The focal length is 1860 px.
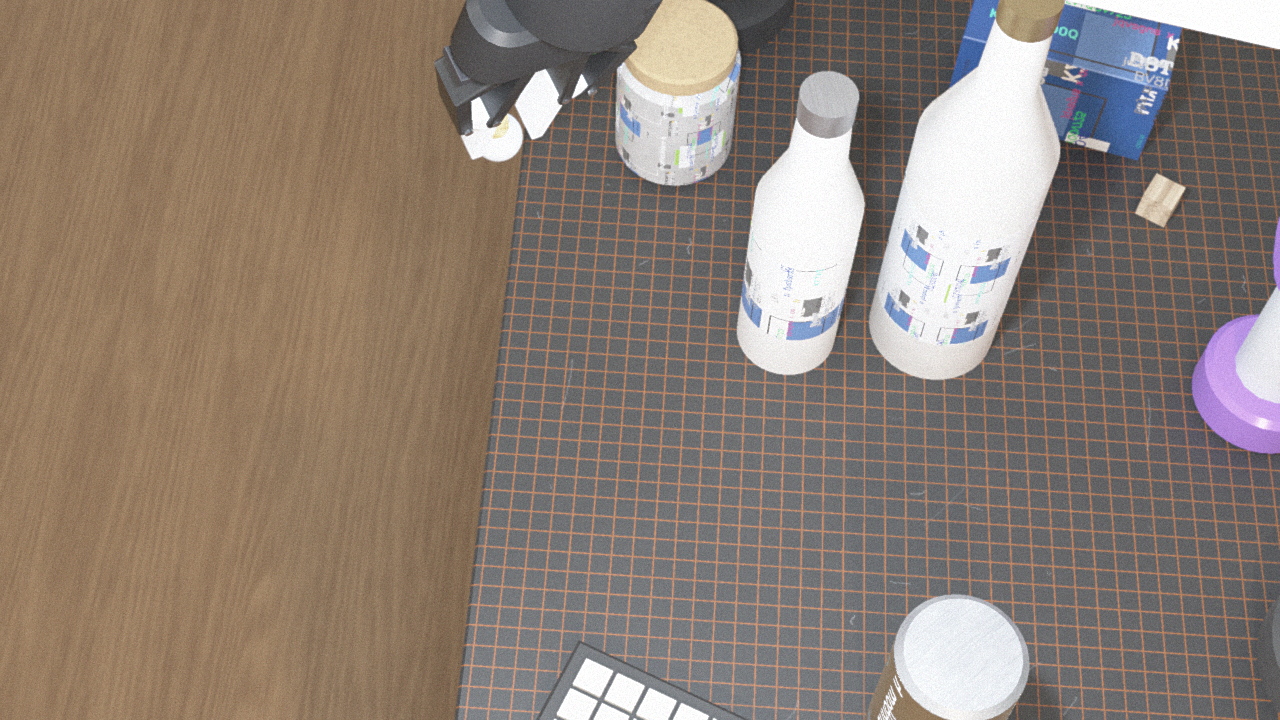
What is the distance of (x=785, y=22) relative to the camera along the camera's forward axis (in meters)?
1.254

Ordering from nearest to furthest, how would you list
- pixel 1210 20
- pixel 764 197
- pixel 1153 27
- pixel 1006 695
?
pixel 1210 20
pixel 1006 695
pixel 764 197
pixel 1153 27

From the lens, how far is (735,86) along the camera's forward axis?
3.722ft

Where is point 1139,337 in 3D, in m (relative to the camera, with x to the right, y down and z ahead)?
(0.307, -0.014, 1.142)

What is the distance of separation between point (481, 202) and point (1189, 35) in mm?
1189

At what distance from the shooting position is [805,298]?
104.8cm

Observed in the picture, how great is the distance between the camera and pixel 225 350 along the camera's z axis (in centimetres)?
219.2

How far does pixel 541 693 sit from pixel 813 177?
31.6 cm

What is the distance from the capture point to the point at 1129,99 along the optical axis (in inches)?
45.87

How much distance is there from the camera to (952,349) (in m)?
1.093

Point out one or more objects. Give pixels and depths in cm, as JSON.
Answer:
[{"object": "jar", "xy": [679, 94], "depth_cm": 110.9}, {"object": "bottle", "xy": [969, 202], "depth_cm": 96.8}]

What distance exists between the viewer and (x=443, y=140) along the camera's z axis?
92.76 inches

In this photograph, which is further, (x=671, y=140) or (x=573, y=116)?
(x=573, y=116)

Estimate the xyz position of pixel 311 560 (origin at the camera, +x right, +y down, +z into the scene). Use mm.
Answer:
(-364, 222, 2059)

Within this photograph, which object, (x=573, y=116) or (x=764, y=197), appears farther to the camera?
(x=573, y=116)

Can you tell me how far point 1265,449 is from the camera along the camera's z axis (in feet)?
3.594

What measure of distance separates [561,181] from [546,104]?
0.276 metres

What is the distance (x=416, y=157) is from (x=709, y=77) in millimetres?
1282
